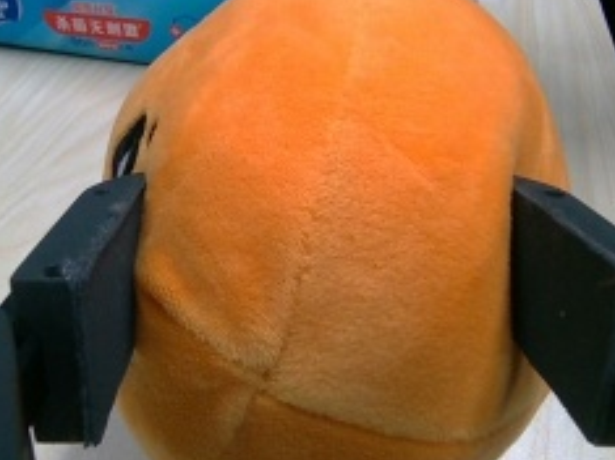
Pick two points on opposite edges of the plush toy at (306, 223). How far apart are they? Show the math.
True size ≈ 5.2 cm
Opposite edges: (145, 223), (509, 223)
Size in the image = 509 - 145 = 364 px
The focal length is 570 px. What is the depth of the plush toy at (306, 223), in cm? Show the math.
Depth = focal length · true size / size in the image = 570 · 5.2 / 364 = 8.1 cm
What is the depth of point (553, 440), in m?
0.160
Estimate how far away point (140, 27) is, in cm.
29.4
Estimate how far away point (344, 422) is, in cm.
7.0
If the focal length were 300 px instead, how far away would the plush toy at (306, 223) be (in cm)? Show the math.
Depth = focal length · true size / size in the image = 300 · 5.2 / 364 = 4.3 cm
